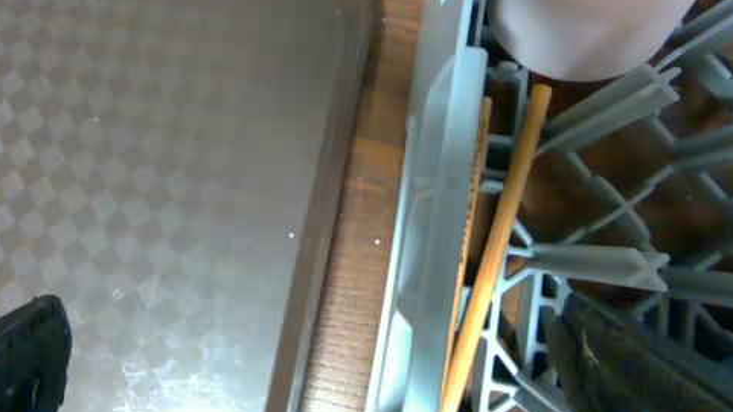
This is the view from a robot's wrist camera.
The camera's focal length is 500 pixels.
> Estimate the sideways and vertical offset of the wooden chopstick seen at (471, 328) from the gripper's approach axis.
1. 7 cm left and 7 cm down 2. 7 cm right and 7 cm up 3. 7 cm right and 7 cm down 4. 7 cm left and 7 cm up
3. 7 cm right and 7 cm down
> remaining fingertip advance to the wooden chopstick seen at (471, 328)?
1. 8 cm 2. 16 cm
1. 8 cm
